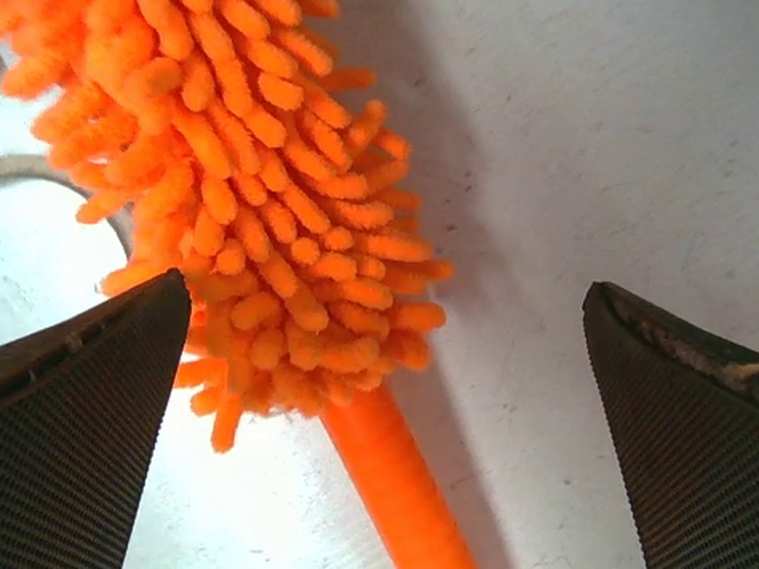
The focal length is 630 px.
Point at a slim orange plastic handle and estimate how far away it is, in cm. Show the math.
Pixel: (368, 430)
Opposite edges: (370, 517), (435, 484)
Size in pixels = sqrt((435 - 370)^2 + (517 - 484)^2) = 73 px
True size: about 2.4 cm
Depth = focal length * true size / size in pixels = 630 * 2.4 / 73 = 20.7 cm
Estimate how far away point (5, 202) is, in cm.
22.7
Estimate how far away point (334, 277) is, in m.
0.171
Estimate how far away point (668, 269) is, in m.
0.232
